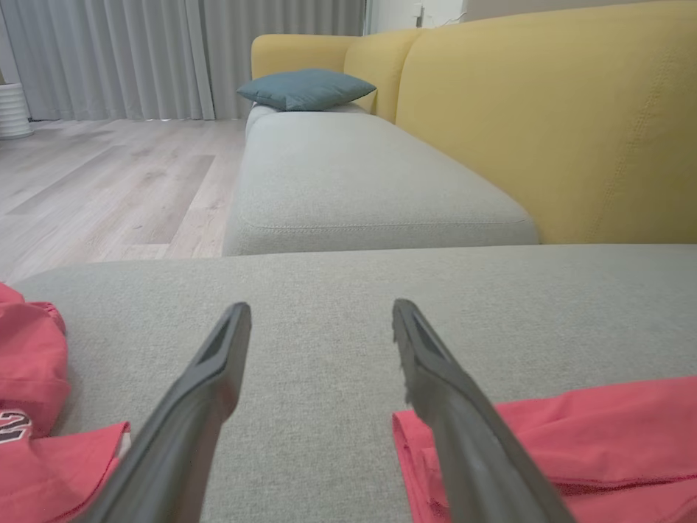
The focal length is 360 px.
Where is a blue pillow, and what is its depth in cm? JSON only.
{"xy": [314, 89], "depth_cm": 154.4}
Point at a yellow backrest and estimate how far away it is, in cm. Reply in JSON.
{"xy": [612, 107], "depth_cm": 53.6}
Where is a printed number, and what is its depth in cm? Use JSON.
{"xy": [4, 433], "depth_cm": 16.5}
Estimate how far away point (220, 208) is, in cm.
154.5
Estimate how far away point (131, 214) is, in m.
1.46
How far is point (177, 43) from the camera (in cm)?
309.4
